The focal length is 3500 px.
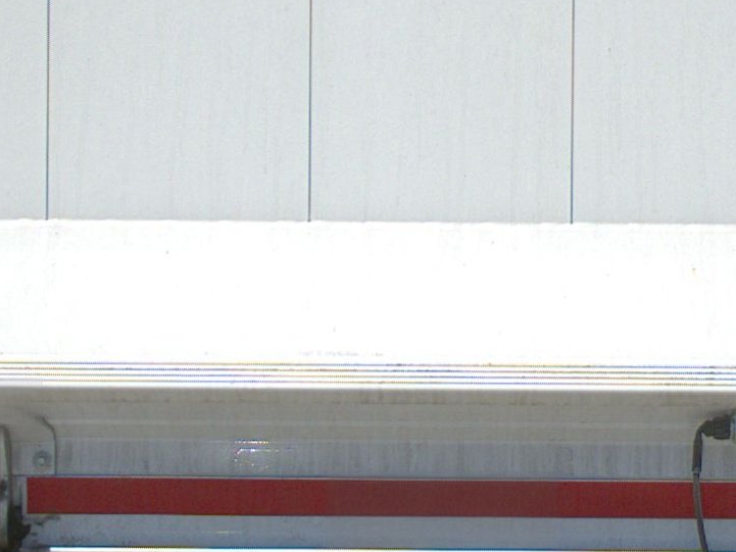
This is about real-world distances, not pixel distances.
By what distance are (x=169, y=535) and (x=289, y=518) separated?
0.55ft

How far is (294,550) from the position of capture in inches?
184

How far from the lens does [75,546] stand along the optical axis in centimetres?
465

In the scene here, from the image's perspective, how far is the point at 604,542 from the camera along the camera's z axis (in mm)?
4625

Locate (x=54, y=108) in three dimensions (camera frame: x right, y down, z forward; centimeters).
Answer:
(-44, -23, 488)

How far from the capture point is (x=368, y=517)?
4648mm

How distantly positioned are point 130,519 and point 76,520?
0.23ft

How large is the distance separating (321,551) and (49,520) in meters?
0.36

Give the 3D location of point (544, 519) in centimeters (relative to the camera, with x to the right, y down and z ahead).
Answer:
(25, 34, 488)

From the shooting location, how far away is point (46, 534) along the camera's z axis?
4.64 metres

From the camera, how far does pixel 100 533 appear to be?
465 cm

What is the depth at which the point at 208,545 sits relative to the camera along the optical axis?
4642 mm

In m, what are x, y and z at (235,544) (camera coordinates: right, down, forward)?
(-0.18, 0.35, 4.64)

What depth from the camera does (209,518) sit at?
4645mm

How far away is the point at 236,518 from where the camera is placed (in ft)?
15.2
